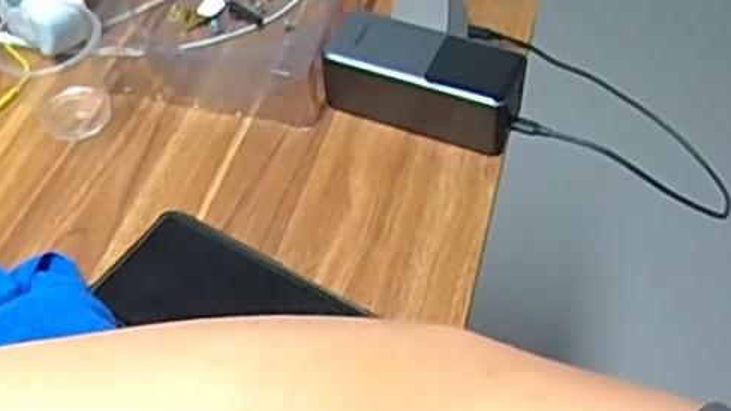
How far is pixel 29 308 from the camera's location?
16.99 inches

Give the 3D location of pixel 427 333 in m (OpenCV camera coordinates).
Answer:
(0.017, 0.036, 0.234)

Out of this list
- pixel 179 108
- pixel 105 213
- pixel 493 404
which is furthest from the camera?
pixel 179 108

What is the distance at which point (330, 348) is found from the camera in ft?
0.71

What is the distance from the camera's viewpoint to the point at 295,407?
202 millimetres

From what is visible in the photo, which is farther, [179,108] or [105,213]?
[179,108]

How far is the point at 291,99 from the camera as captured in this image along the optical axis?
583 mm

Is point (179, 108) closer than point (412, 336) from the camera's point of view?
No

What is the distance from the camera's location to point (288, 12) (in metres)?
0.66

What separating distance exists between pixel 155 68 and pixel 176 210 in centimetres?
13.7

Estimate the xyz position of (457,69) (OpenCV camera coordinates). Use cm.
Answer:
(6.0, -8.9, 54.6)

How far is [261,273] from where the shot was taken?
19.42 inches

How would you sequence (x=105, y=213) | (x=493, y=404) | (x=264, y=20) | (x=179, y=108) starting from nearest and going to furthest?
(x=493, y=404) → (x=105, y=213) → (x=179, y=108) → (x=264, y=20)

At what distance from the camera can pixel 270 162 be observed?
56.2 centimetres

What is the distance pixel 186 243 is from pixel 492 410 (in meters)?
0.32

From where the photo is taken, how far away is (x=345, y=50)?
0.55 m

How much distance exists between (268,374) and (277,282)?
0.28m

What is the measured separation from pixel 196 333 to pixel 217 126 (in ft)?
1.24

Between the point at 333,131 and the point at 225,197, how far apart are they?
9.0 centimetres

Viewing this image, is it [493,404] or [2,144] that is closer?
[493,404]

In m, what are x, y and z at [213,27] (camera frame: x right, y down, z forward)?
(-0.118, -0.138, 0.647)

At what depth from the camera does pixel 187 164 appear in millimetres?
561

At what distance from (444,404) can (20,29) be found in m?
0.51
